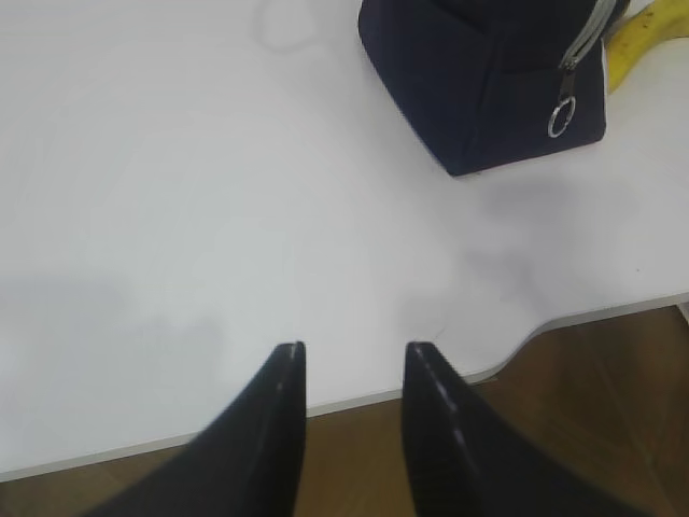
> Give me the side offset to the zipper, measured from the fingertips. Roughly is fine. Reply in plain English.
To be in line with the zipper, the fingertips should slide 16 cm right.
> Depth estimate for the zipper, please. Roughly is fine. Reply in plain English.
The camera's distance to the zipper comes out to 36 cm.
